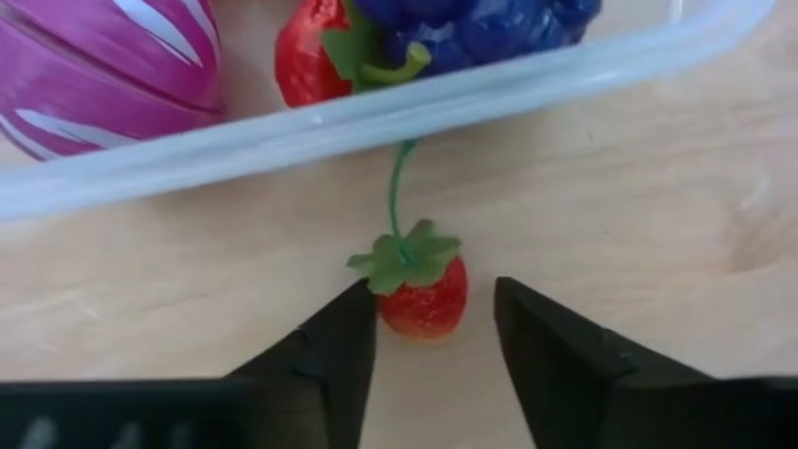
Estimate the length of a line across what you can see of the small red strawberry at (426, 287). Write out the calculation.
Real size ≈ 2.9 cm
Edges: (392, 236), (453, 327)
Size in the image = sqrt((453 - 392)^2 + (327 - 236)^2) = 110 px
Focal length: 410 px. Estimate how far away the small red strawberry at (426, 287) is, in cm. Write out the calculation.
Depth = focal length * real size / size in the image = 410 * 2.9 / 110 = 10.8 cm
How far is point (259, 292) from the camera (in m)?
0.116
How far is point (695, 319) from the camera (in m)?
0.117
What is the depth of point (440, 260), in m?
0.102
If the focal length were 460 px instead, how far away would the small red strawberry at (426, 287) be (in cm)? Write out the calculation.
Depth = focal length * real size / size in the image = 460 * 2.9 / 110 = 12.1 cm
